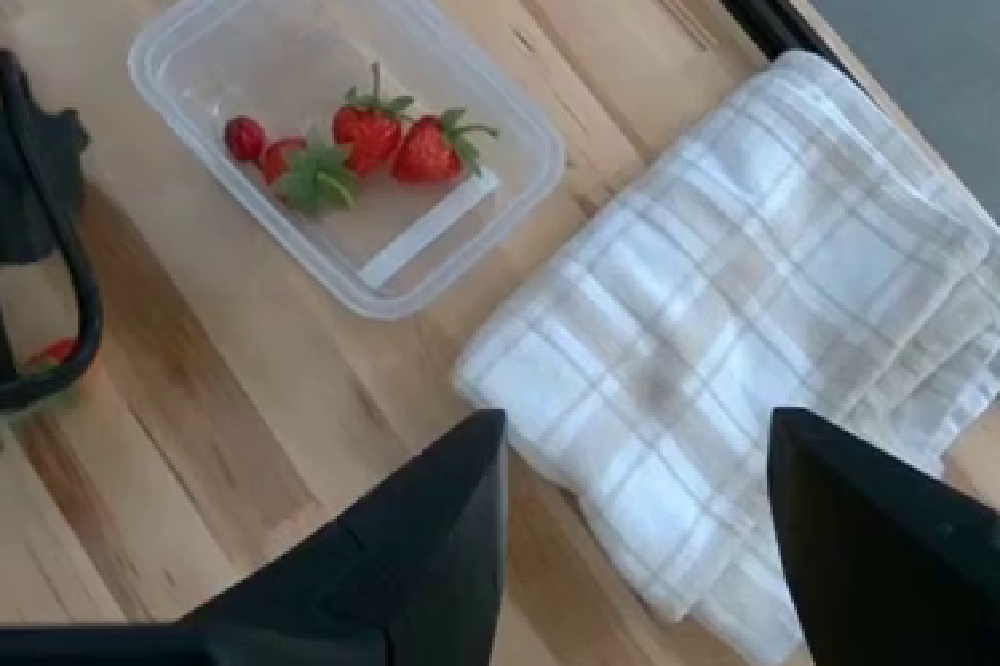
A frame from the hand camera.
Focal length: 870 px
the white checked folded towel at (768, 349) forward distance from tips along the gripper's pointing direction ... 27 cm
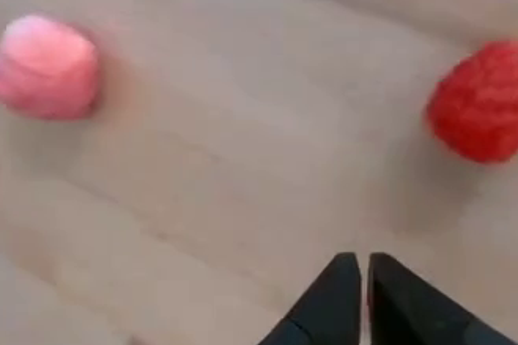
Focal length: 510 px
the pink berry at (41, 65) forward distance from tips along the gripper's pointing direction ... 5 cm
